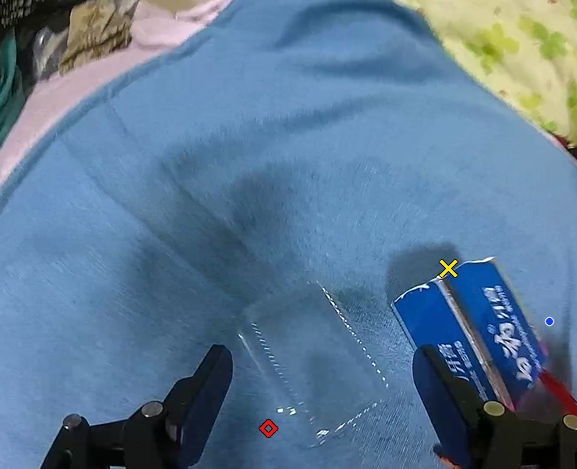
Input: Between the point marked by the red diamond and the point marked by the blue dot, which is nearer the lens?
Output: the point marked by the red diamond
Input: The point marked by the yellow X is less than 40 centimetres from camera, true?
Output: yep
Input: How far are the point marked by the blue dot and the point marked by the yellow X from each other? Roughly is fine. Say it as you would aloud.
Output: twelve centimetres
